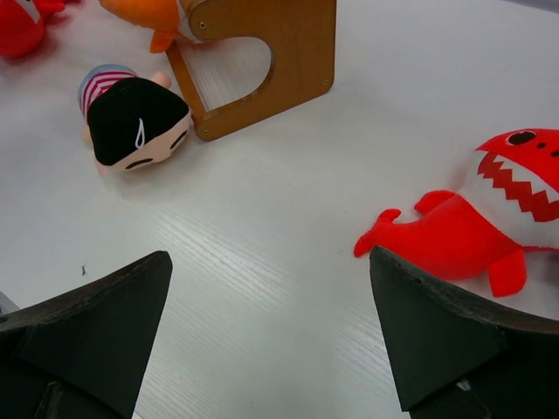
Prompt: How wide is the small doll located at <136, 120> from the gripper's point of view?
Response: 11.0 cm

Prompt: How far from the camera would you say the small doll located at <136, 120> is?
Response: 36.4 cm

